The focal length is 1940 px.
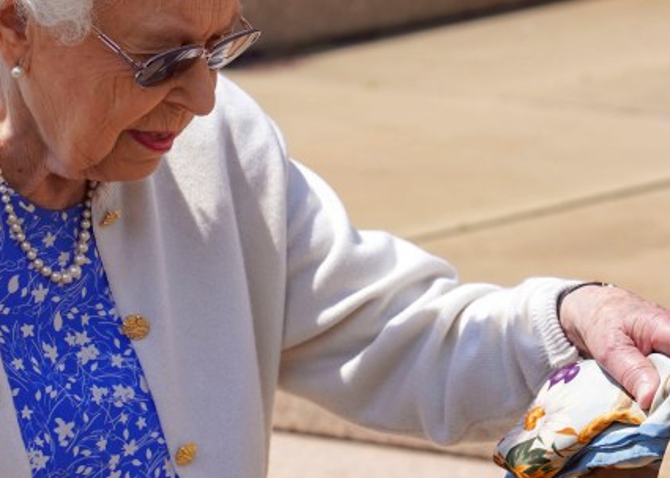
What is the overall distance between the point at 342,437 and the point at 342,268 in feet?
4.68

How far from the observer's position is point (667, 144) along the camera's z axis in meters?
5.36

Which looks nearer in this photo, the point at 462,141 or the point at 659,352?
the point at 659,352

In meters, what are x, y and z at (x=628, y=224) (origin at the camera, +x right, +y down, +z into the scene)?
(0.69, -0.03, 4.53)

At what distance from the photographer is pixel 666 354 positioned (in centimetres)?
204

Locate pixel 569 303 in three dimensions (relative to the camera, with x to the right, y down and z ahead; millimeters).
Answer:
(263, 72, 2170)

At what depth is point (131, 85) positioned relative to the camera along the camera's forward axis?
6.47 feet

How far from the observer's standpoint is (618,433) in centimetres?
188

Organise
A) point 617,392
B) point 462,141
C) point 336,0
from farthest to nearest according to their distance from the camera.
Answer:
1. point 336,0
2. point 462,141
3. point 617,392

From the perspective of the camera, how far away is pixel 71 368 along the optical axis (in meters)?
2.03

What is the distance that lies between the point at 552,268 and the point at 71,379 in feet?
7.32

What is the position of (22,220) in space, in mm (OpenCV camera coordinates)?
(-324, -20, 2039)

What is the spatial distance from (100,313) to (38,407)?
13 centimetres

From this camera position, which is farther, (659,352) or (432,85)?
(432,85)

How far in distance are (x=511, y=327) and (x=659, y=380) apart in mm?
292

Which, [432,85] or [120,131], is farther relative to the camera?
[432,85]

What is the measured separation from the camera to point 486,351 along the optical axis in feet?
7.29

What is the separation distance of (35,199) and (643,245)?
2.51m

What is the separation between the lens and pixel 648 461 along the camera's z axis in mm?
1850

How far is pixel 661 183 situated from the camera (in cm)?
492

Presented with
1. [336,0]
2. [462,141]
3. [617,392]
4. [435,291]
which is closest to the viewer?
[617,392]

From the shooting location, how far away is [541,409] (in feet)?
6.59

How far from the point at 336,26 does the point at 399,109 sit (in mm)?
1119
